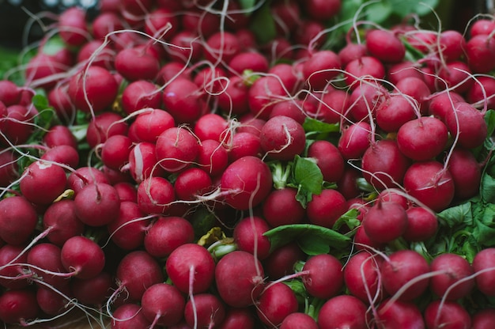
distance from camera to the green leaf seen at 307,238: 47.0cm
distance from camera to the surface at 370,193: 48.0cm
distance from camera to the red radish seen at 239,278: 43.7cm
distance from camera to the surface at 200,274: 44.4cm
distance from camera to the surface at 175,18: 60.9cm
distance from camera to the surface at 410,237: 42.8cm
